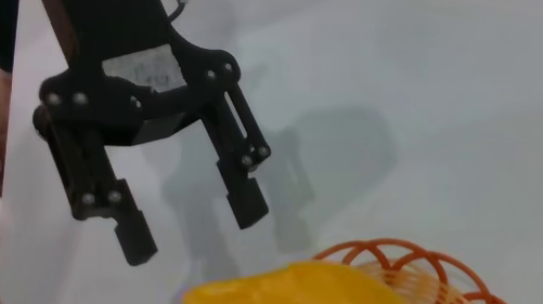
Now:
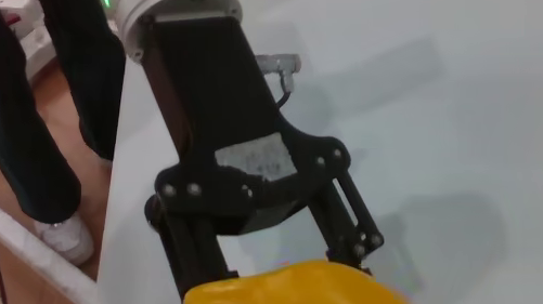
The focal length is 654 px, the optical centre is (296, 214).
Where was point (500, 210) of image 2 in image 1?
[385, 124]
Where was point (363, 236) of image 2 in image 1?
[252, 148]
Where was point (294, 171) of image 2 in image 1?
[183, 83]
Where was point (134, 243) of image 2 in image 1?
[35, 156]
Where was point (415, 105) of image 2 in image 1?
[313, 22]
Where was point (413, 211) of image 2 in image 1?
[307, 125]
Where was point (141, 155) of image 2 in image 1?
[39, 67]
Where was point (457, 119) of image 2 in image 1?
[351, 37]
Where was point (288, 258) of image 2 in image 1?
[189, 169]
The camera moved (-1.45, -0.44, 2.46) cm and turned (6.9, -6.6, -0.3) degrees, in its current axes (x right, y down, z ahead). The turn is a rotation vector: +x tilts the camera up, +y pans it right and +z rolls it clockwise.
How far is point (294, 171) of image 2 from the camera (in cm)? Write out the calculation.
Same point in image 1: (183, 83)
Lens distortion: small
Corrected for the turn = (183, 83) rotated by (-6.9, 6.6, 0.3) degrees = (261, 164)
Parallax in x = 261 - 294 = -33 px
Pixels from centre = 261 - 296 = -35 px
Depth = (focal length * move right - pixels from centre * move ahead) / parallax = (654 * (-1.45) - (-35) * 2.46) / (-33) = (-948.3 - (-86.1)) / (-33) = -862.2 / (-33) = 26.1 cm
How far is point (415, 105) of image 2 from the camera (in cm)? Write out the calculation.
Same point in image 1: (313, 22)
Lens distortion: small
Corrected for the turn = (313, 22) rotated by (-6.9, 6.6, 0.3) degrees = (388, 104)
Parallax in x = 388 - 415 = -27 px
Pixels from centre = 388 - 296 = 92 px
Depth = (focal length * move right - pixels from centre * move ahead) / parallax = (654 * (-1.45) - 92 * 2.46) / (-27) = (-948.3 - 226.32) / (-27) = -1174.62 / (-27) = 43.5 cm
